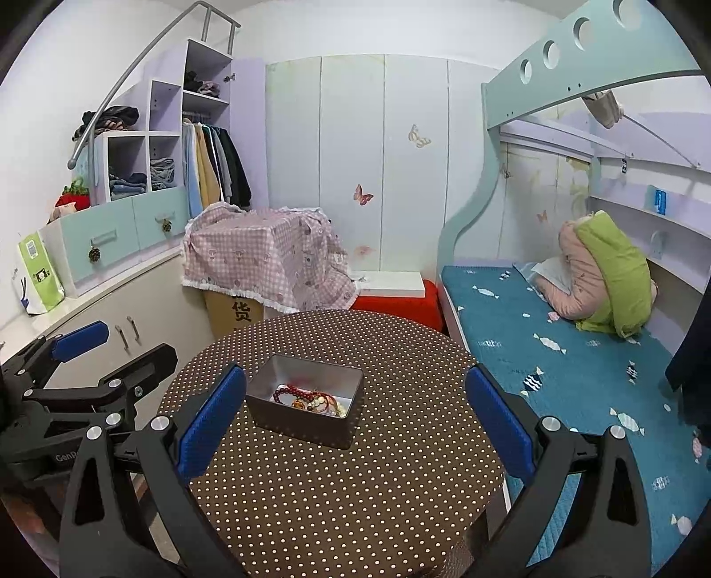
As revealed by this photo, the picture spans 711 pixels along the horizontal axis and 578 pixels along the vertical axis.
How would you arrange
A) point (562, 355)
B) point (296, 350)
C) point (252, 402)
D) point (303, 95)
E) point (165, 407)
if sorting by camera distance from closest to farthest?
point (252, 402) < point (165, 407) < point (296, 350) < point (562, 355) < point (303, 95)

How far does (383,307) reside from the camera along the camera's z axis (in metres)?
1.541

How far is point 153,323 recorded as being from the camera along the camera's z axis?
909 mm

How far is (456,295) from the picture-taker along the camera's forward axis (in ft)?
4.479

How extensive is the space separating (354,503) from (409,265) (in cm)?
164.5

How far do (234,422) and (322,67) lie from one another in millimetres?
1877

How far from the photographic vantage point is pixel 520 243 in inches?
63.15

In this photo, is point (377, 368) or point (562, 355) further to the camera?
point (562, 355)

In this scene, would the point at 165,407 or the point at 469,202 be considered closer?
the point at 165,407

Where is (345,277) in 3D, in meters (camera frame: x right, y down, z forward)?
(-0.056, -0.073, 1.569)

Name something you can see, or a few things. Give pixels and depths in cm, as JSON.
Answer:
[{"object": "tin", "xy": [307, 427], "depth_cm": 30.7}]

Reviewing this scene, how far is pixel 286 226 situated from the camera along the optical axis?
1202 mm

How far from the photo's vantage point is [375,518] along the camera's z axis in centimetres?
22.0

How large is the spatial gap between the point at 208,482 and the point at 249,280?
3.260ft

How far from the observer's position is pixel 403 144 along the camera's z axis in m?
1.485

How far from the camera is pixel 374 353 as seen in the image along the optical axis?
0.507 m

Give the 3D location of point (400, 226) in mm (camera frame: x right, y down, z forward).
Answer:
(285, -402, 1700)

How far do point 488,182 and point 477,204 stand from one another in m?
0.160
